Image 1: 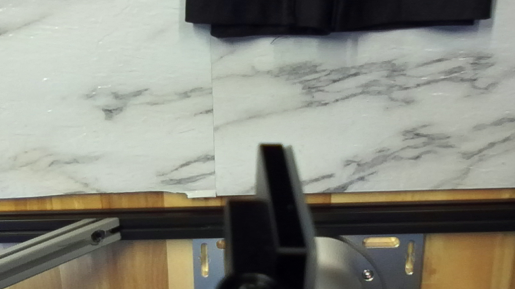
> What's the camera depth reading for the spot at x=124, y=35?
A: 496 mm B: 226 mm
A: 496 mm
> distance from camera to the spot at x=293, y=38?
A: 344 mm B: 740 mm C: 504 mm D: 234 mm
C: 504 mm
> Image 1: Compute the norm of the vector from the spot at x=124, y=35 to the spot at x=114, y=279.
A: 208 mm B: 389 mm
A: 208 mm
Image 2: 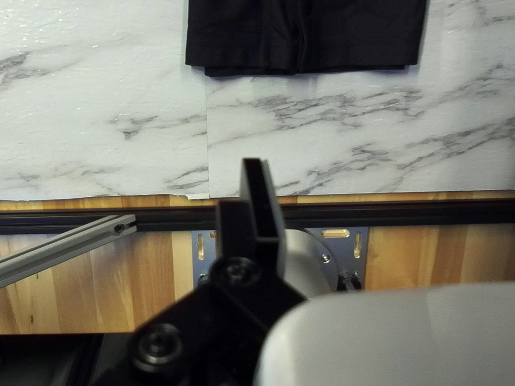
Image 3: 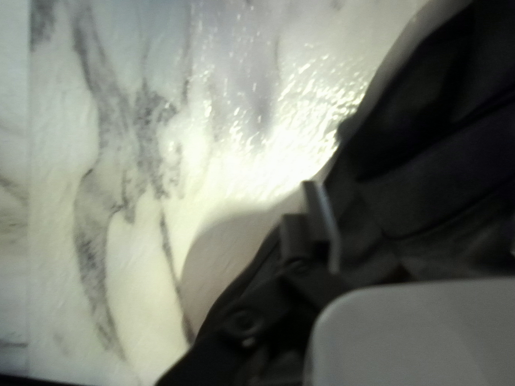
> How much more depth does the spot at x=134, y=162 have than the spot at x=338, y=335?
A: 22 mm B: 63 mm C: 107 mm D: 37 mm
C: 107 mm
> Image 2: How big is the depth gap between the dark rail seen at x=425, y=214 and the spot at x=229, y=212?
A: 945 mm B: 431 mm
B: 431 mm
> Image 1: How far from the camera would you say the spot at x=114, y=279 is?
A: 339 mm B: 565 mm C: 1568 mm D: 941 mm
B: 565 mm
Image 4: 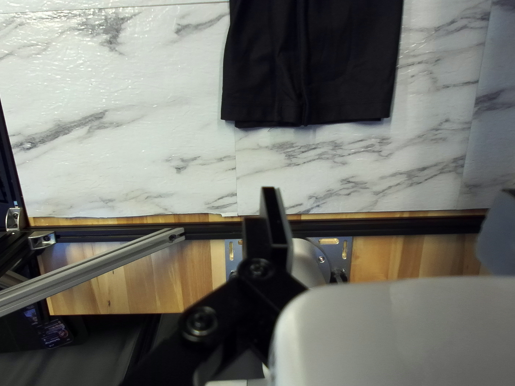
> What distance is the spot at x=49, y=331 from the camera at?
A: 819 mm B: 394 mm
A: 819 mm
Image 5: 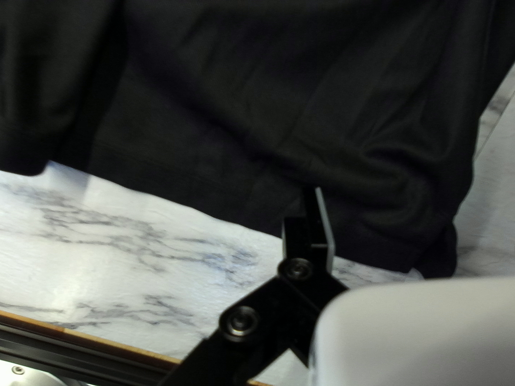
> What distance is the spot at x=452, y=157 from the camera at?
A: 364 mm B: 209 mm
B: 209 mm
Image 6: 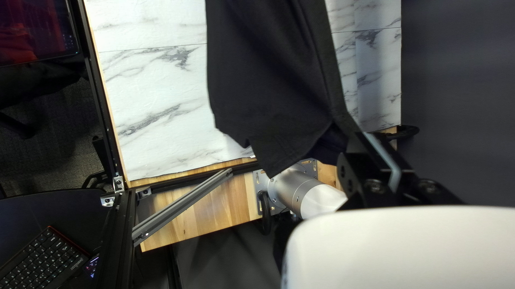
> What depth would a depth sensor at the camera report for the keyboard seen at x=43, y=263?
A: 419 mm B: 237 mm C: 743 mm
C: 743 mm
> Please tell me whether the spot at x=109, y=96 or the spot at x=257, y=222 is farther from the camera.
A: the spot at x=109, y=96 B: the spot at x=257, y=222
B: the spot at x=257, y=222
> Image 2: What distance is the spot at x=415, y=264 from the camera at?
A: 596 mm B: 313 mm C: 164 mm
A: 596 mm
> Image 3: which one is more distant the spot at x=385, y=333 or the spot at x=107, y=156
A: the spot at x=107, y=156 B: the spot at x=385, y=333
A: the spot at x=107, y=156
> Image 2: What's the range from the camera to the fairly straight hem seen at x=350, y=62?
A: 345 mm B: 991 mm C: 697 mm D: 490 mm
D: 490 mm
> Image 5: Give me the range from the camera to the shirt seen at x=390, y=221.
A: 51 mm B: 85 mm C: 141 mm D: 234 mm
D: 234 mm
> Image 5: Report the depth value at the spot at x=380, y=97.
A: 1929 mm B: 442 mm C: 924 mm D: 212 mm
D: 212 mm
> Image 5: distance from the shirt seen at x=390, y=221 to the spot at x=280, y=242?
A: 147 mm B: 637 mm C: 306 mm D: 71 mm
D: 71 mm
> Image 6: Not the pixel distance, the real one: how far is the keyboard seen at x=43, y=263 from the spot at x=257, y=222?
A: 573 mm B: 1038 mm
A: 573 mm
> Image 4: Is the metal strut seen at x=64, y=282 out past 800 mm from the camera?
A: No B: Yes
A: No
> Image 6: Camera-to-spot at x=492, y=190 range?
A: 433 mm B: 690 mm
B: 690 mm
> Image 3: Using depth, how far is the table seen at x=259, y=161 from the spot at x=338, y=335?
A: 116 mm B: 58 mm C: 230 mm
A: 116 mm
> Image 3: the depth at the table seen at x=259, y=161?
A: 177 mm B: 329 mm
A: 177 mm
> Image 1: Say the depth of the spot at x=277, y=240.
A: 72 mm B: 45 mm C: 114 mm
C: 114 mm
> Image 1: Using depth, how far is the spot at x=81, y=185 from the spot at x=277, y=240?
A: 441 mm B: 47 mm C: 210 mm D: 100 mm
A: 441 mm
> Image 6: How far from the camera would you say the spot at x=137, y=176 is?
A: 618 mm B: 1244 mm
A: 618 mm
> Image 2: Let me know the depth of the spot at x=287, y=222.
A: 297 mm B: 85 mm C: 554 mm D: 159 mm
C: 554 mm
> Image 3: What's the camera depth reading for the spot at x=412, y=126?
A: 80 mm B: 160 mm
B: 160 mm
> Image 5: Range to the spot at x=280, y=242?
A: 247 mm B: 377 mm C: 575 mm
A: 247 mm
